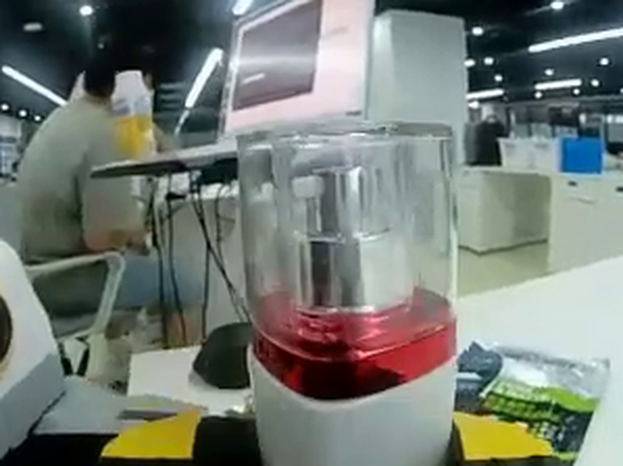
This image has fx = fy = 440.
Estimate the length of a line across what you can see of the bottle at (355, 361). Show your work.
Real span ~ 4.2 cm
Edge pixels: (249, 366), (455, 358)
Span in pixels = sqrt((455 - 249)**2 + (366 - 358)**2) = 206 px
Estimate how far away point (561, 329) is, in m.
0.365
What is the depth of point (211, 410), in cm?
27.0
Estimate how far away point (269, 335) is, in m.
0.083
